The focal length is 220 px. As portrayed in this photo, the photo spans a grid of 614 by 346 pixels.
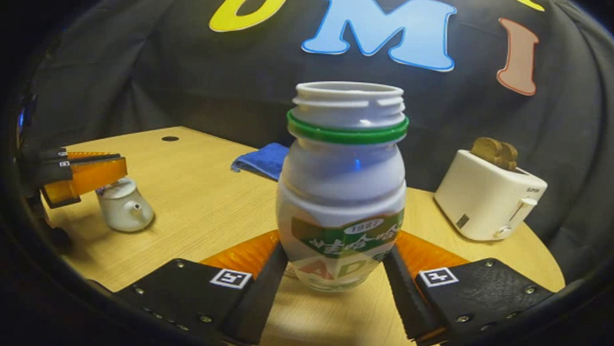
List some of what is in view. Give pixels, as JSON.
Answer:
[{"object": "teapot", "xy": [123, 207]}, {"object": "uncapped water bottle", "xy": [342, 187]}]

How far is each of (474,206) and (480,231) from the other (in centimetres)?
5.6

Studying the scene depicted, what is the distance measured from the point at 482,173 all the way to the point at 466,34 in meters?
0.380

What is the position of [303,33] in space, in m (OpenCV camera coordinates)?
(-0.020, -0.387, 0.428)

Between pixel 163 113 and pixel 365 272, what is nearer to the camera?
pixel 365 272

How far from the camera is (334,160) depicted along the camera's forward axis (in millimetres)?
76

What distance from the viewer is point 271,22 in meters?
0.434

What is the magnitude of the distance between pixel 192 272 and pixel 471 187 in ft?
1.431

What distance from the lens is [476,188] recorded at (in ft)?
0.995

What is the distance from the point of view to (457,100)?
1.248ft

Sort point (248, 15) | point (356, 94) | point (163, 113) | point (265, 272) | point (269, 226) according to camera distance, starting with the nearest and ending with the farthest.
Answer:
point (356, 94) → point (265, 272) → point (269, 226) → point (248, 15) → point (163, 113)

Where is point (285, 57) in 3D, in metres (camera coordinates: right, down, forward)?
(-0.063, -0.325, 0.469)

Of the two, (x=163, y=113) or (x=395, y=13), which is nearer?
(x=395, y=13)

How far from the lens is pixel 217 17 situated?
0.445 meters

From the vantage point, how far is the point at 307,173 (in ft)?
0.267

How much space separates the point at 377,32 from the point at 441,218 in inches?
19.53

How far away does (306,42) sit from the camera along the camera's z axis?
1.426ft

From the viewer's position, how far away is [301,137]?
0.254 feet
